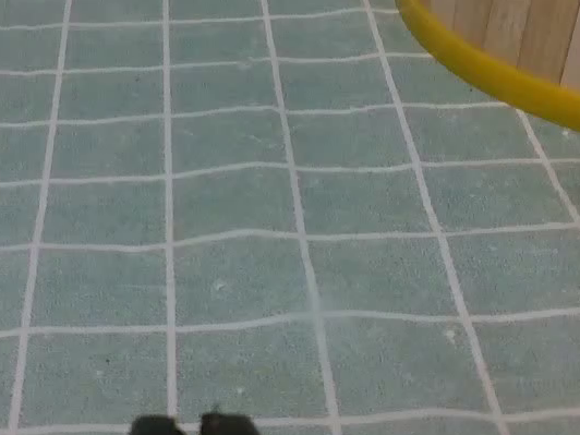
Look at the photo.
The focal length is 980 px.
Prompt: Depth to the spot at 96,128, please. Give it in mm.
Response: 388 mm, roughly.

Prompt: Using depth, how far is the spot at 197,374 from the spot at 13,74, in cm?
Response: Looks like 18.7 cm.

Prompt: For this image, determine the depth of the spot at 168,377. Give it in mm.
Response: It's roughly 292 mm from the lens.

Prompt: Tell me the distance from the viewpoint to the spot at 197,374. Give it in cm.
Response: Roughly 29.4 cm from the viewpoint.

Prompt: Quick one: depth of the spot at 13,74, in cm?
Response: I'd say 41.5 cm.

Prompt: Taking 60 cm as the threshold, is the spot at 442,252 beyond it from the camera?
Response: No.

